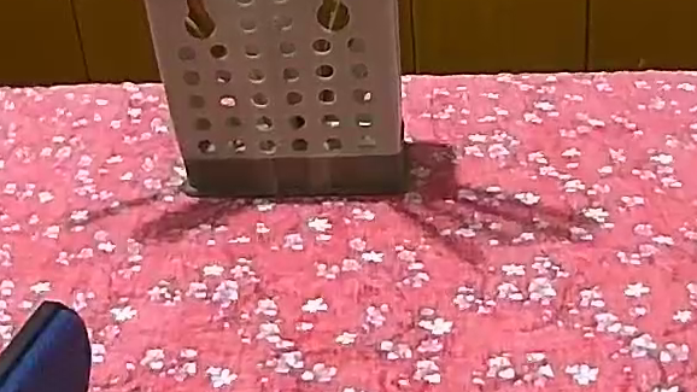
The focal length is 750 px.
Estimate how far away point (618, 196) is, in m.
0.39
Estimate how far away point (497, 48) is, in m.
1.60
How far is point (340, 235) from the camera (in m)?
0.38
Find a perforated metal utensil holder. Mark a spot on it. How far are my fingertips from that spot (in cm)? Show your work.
Where the fingertips would meet: at (405, 295), depth ≈ 12.9 cm
Perforated metal utensil holder: at (277, 50), depth ≈ 37.7 cm
Forward = object depth − fingertip depth = 37.7 − 12.9 = 24.8 cm
Right of the fingertips ≈ -6.3 cm
Down from the fingertips ≈ -5.7 cm
Distance = √(forward² + right² + down²) = √(24.8² + (-6.3)² + (-5.7)²) = 26.2 cm
